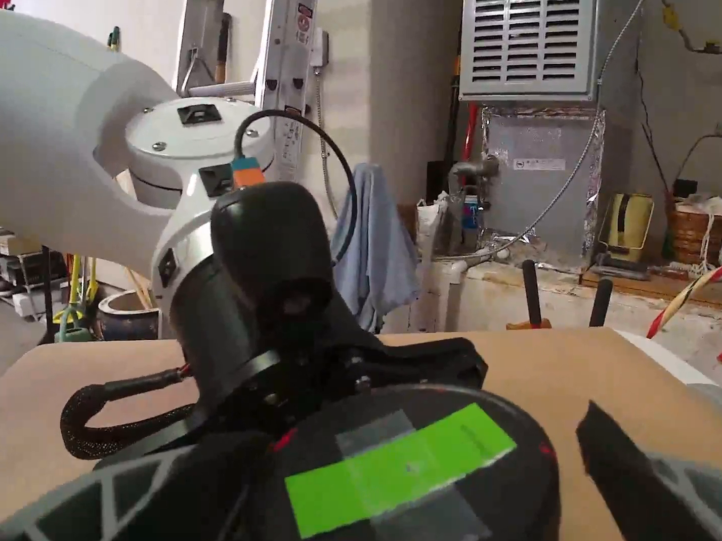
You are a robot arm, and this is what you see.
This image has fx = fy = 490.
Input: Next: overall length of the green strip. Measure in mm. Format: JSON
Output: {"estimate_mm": 46}
